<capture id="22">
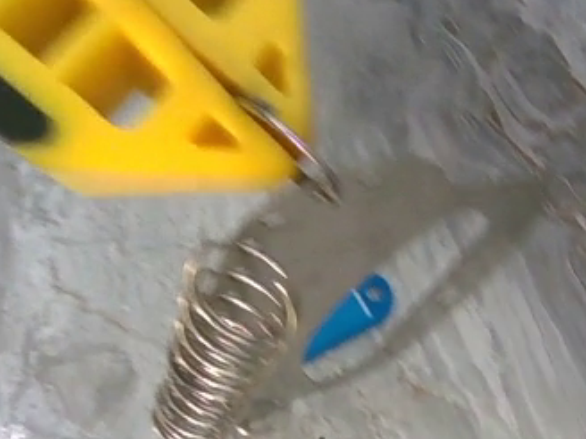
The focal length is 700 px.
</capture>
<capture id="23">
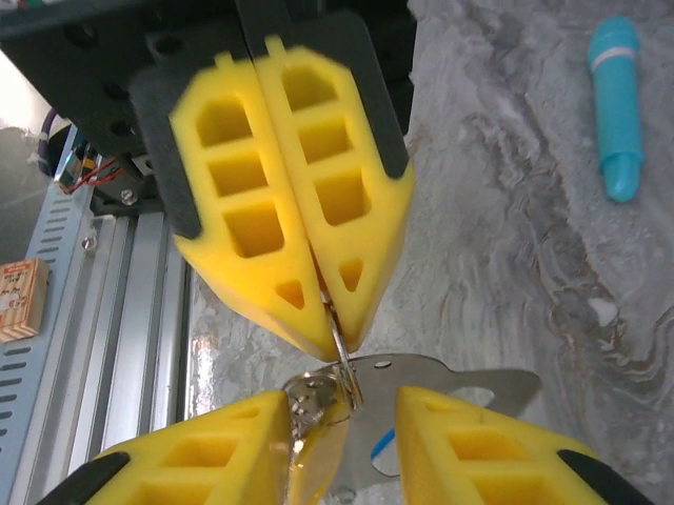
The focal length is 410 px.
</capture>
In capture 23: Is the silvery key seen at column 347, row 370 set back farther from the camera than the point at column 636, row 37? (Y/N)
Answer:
N.
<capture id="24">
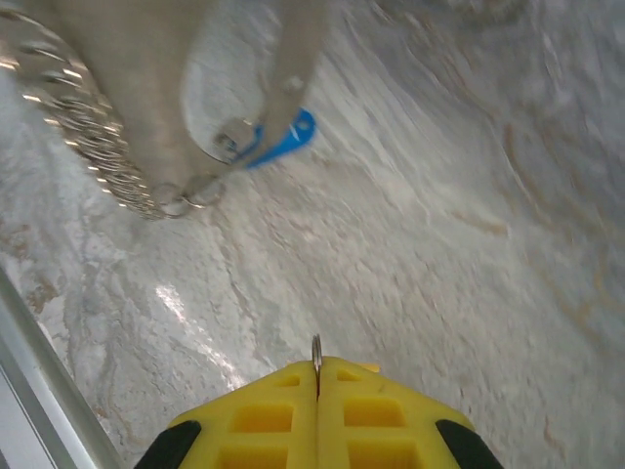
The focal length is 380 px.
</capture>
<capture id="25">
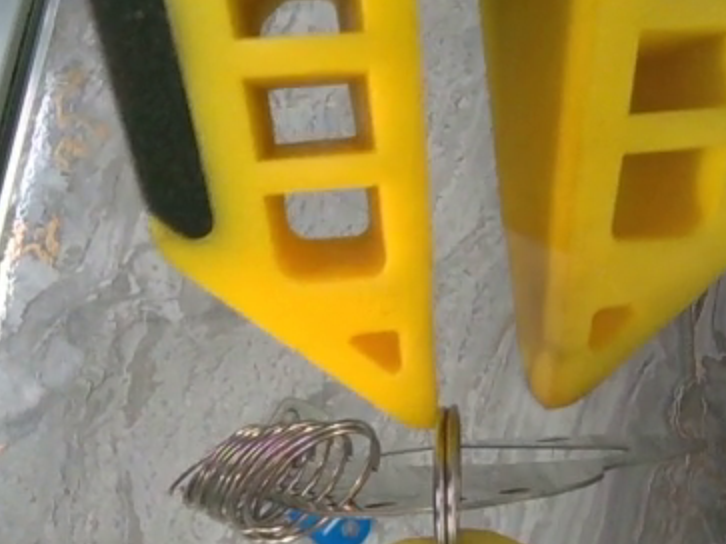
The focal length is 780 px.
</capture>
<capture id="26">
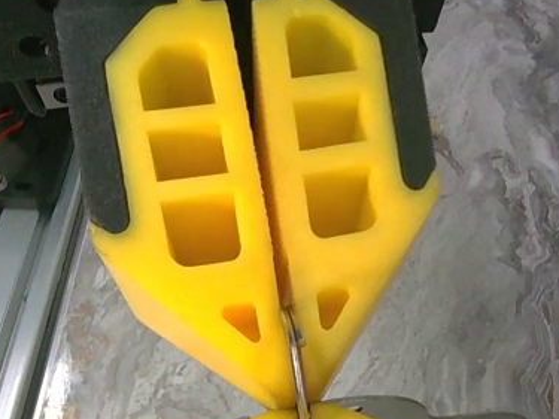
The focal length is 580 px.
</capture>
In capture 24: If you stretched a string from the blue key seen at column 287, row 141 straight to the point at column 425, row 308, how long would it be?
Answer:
Approximately 4.2 inches.
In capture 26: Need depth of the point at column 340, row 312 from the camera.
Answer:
Approximately 3.4 inches.
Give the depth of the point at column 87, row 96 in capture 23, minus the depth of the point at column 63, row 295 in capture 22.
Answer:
-6.5 inches.
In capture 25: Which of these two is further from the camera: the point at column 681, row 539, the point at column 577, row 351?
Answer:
The point at column 681, row 539.
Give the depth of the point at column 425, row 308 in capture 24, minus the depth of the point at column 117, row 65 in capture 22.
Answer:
2.9 inches.
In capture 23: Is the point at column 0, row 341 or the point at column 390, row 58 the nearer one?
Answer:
The point at column 390, row 58.
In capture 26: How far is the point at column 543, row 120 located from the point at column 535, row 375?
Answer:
Approximately 8.6 inches.
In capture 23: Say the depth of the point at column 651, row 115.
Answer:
Approximately 15.8 inches.
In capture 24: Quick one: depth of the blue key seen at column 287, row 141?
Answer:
Approximately 7.8 inches.
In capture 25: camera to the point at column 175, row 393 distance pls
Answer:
Approximately 10.6 inches.
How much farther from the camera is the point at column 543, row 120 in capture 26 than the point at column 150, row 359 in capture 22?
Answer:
7.6 inches.
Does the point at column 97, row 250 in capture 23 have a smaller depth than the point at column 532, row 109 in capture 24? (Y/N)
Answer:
N.
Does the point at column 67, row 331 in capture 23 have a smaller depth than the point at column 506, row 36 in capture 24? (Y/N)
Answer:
N.
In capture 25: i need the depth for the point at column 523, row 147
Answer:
Approximately 3.7 inches.
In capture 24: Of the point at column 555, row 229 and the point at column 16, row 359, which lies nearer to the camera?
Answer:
The point at column 555, row 229.
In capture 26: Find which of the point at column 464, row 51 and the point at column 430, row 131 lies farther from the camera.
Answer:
The point at column 464, row 51.
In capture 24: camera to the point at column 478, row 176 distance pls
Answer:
Approximately 6.9 inches.
